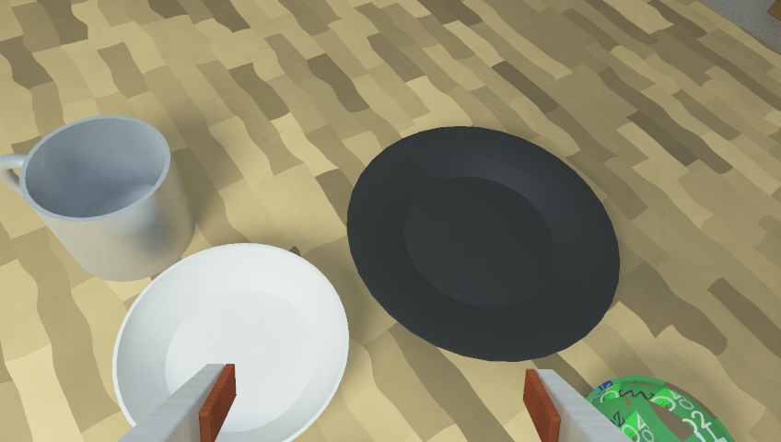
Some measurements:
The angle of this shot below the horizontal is 56 degrees.
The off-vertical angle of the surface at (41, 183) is 0 degrees.
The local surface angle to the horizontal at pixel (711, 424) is 78 degrees.
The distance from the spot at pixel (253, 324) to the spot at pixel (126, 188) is 0.156 m.
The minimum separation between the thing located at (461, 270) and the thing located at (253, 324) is 0.029 m.
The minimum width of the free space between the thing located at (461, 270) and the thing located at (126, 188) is 0.113 m.
